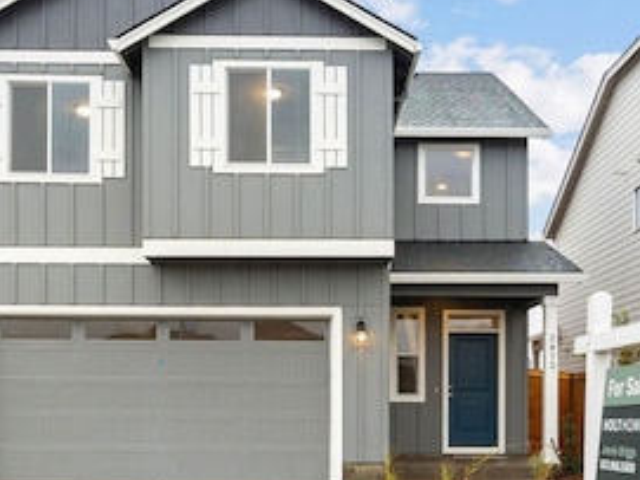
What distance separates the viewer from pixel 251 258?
1212 cm

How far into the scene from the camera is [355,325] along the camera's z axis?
12497mm

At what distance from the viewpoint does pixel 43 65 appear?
12457mm

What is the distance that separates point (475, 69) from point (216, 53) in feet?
25.7

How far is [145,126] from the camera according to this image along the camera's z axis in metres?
11.8

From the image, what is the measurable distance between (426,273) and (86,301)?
474 centimetres

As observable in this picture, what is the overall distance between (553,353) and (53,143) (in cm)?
732

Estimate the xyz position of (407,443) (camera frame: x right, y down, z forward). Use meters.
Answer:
(1.34, 3.17, 15.43)

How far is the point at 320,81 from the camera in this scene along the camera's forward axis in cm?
1205

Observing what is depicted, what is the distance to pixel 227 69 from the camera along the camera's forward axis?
471 inches

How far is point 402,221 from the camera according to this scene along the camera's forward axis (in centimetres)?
1556

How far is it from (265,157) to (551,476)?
5855 mm

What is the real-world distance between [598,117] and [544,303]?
7751mm

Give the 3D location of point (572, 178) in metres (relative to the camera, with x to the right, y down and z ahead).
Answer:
(5.73, -1.41, 22.71)

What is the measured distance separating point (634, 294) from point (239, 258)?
938 cm

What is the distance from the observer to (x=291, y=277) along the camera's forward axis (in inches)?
490

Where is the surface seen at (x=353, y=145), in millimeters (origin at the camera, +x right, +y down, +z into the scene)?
(393, -1169, 12034)

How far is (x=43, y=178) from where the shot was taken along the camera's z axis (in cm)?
1229
